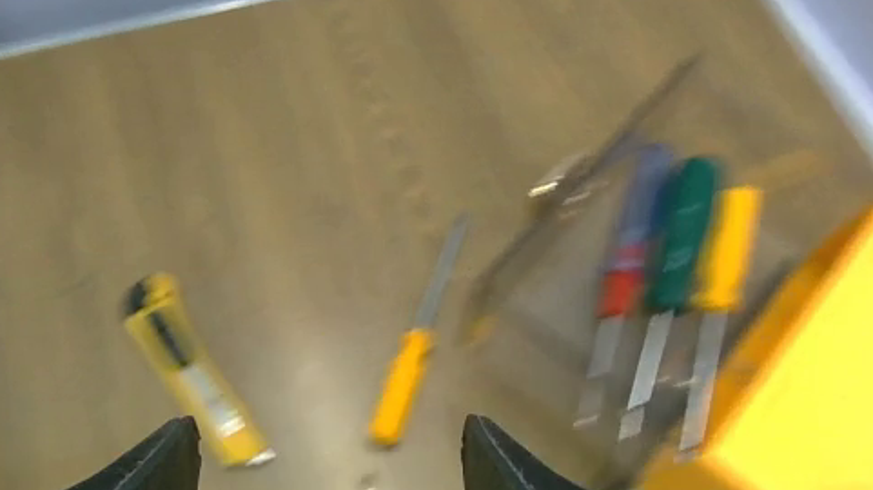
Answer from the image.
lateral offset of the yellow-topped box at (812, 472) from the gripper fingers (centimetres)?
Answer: 16.7 centimetres to the right.
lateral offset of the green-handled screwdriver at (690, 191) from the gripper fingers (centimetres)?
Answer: 17.2 centimetres to the right.
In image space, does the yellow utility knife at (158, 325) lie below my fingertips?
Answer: No.
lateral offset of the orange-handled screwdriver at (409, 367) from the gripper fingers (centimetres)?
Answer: 3.6 centimetres to the right.
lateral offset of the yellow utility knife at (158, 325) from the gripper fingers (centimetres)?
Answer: 11.1 centimetres to the left.
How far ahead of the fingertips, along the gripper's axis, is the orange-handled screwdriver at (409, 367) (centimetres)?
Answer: 17.0 centimetres.
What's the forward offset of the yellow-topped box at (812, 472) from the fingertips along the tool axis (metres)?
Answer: 0.043 metres.
